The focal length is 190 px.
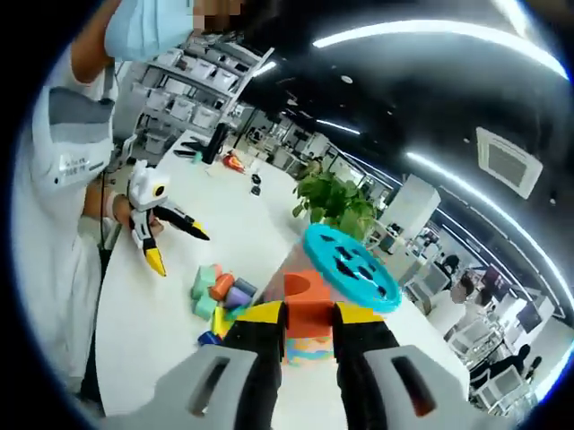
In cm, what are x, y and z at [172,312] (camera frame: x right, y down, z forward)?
(-20.8, 15.0, 22.4)

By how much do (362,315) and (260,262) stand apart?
424mm

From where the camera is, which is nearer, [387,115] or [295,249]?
[295,249]

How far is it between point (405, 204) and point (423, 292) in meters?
3.291

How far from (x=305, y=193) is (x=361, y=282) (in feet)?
1.794

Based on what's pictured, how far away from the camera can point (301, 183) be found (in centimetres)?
74.9

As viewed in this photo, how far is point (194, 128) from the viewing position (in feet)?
6.055

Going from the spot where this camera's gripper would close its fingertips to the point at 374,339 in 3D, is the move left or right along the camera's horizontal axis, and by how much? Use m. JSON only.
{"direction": "right", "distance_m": 0.019}

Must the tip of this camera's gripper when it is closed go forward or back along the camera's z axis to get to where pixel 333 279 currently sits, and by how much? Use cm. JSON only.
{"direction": "forward", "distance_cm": 8.5}

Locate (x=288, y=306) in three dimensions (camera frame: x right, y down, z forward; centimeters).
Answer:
(-0.8, 5.3, 10.5)

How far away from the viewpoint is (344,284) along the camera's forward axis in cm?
20.9

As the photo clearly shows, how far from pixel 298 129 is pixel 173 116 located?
4.547 meters

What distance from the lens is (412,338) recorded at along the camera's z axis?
20.86 inches

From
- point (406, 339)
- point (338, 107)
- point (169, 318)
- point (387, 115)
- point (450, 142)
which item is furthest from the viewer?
point (338, 107)

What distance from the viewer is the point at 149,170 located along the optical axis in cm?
24.5

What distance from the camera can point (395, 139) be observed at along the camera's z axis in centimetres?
363.3

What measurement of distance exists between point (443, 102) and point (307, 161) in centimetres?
477.2

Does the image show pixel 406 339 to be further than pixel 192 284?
Yes

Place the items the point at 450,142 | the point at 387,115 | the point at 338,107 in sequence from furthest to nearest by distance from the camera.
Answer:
the point at 338,107
the point at 387,115
the point at 450,142

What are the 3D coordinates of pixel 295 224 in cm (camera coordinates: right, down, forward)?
(-2.8, 2.3, 85.6)

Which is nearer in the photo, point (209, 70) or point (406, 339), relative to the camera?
point (406, 339)

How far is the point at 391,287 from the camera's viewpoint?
0.258 metres

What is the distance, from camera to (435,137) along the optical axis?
243.0cm

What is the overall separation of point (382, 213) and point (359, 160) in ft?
6.068

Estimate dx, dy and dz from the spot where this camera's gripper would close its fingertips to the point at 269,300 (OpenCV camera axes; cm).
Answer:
(-6.3, 7.7, 15.6)

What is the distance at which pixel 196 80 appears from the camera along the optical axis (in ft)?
4.688

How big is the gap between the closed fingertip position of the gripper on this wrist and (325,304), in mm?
21
